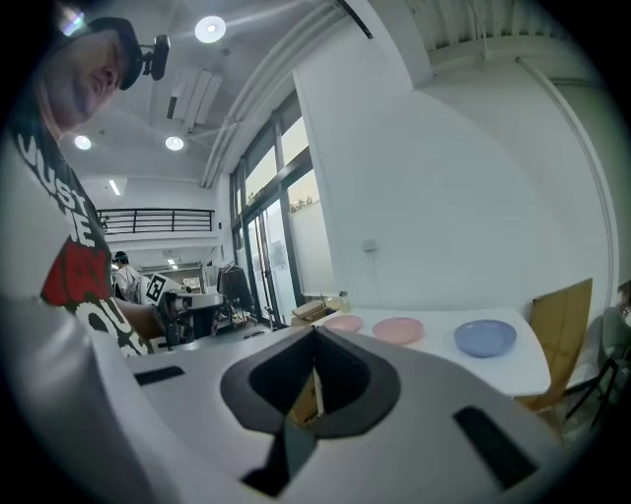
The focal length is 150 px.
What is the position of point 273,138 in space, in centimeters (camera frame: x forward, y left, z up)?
(238.3, 84.8, 221.9)

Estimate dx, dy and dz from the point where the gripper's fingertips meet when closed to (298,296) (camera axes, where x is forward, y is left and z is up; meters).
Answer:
(2.030, 0.280, -0.587)

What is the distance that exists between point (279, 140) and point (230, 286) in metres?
3.12

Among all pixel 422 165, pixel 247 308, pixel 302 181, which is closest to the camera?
pixel 422 165

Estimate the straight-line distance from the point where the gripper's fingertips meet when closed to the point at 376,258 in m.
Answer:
1.07

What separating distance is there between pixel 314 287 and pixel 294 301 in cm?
51.7

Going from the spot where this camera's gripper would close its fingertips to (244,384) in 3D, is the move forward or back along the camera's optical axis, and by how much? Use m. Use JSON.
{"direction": "back", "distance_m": 0.060}

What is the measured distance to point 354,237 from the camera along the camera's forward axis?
3.882 feet

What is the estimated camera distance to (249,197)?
288.5 cm

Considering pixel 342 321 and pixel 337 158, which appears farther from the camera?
pixel 337 158

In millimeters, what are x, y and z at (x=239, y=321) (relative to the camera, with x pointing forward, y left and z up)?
(2813, 1682, -1457)

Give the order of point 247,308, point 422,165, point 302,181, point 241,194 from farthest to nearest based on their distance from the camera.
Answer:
point 241,194 → point 247,308 → point 302,181 → point 422,165

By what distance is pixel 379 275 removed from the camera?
1068 mm

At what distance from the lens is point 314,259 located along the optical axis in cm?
194.4

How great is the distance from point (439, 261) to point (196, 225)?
572.2 centimetres

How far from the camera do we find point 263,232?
2.71 meters

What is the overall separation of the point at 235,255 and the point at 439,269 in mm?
4371

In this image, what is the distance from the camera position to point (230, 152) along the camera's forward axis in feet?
10.68

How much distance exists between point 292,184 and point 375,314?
2108 mm

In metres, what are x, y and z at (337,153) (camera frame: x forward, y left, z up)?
(1.206, -0.182, 0.921)

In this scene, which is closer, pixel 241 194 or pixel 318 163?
pixel 318 163

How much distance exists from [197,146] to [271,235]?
3865 mm

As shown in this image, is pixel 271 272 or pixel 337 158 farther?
pixel 271 272

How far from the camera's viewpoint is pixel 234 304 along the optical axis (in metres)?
2.84

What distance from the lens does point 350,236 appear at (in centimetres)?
120.9

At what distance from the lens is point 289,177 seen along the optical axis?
6.810 ft

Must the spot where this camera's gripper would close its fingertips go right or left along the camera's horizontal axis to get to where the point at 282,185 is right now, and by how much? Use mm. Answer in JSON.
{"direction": "left", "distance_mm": 556}
